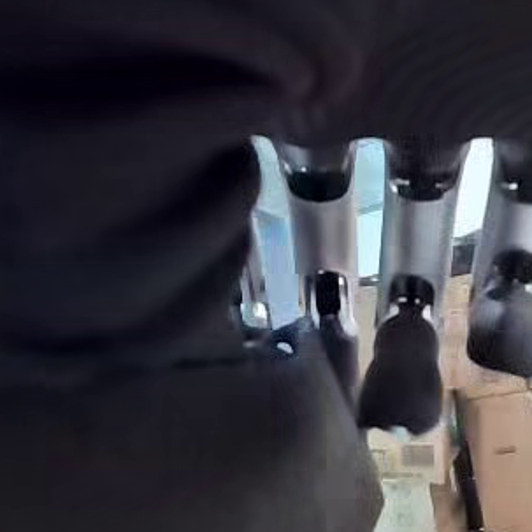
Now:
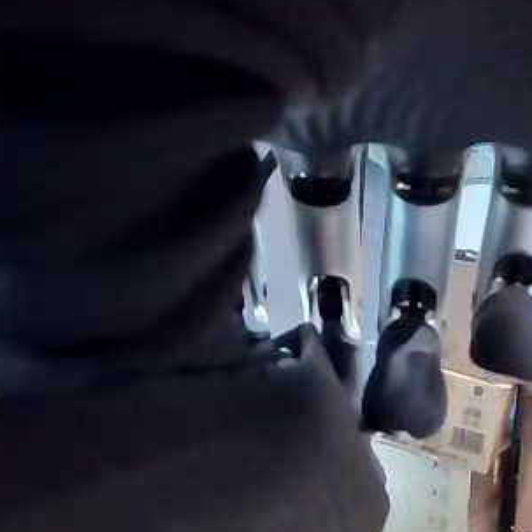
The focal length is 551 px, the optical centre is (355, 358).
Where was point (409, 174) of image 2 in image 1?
on the gripper
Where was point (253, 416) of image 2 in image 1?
on the gripper
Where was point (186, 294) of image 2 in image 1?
on the gripper
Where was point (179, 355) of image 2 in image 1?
on the gripper
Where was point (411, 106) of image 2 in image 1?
on the gripper
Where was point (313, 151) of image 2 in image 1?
on the gripper
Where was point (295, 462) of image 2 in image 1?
on the gripper
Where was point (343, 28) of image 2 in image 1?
on the gripper
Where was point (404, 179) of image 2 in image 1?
on the gripper
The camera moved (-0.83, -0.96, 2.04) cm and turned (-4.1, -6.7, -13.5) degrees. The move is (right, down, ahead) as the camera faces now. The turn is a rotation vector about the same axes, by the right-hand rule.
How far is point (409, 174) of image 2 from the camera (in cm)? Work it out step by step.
Match in image 1: it moves with the camera, so can't triangulate
Estimated depth ~ 11.1 cm
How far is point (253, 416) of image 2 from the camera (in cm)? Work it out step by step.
Match in image 1: it moves with the camera, so can't triangulate
Estimated depth ~ 8.4 cm
